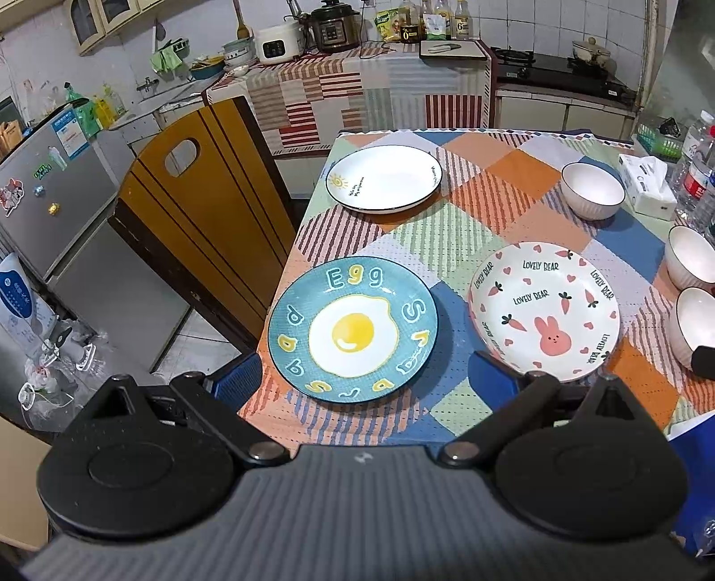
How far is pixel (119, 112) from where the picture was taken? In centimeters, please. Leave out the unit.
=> 166.8
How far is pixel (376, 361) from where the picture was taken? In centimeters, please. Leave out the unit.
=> 37.2
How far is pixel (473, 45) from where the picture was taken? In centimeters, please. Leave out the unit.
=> 120.6
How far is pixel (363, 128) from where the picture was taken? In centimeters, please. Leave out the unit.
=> 145.8
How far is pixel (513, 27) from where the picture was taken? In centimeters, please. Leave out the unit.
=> 122.9
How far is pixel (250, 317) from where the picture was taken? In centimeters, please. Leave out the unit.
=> 71.1
